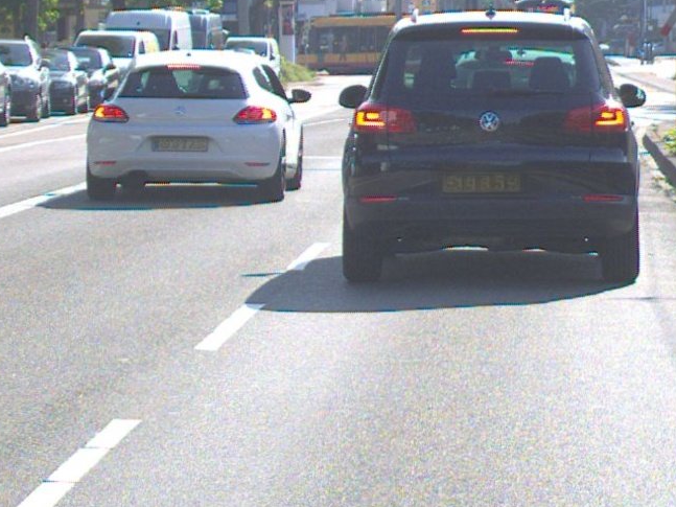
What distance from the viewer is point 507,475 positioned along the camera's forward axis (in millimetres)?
12066

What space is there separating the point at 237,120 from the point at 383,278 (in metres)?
10.7

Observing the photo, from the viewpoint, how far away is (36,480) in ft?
39.2

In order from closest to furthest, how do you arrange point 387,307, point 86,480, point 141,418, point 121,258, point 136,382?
point 86,480, point 141,418, point 136,382, point 387,307, point 121,258

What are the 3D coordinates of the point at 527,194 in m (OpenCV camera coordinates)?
(1.09, -0.33, 20.63)

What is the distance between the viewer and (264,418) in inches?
552

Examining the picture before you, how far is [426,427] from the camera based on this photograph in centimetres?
1344

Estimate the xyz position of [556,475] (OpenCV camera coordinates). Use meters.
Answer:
(0.73, 0.74, 12.03)

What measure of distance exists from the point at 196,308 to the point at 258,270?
334 centimetres

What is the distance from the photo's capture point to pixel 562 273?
2241 cm

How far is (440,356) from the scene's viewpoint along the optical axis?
16.6 m

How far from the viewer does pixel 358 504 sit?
11403 millimetres

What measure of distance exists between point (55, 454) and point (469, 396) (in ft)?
8.41

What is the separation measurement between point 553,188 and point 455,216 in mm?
615

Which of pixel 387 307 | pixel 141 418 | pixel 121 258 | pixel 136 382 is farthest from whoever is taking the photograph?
pixel 121 258

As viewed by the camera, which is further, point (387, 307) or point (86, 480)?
point (387, 307)

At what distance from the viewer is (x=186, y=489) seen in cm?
1176

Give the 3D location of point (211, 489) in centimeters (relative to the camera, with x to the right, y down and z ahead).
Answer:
(-41, 76, 1173)

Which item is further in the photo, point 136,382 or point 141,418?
point 136,382

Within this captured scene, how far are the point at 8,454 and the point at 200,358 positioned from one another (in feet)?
12.7

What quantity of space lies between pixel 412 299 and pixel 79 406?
5.99 m

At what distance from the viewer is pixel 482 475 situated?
1206 cm
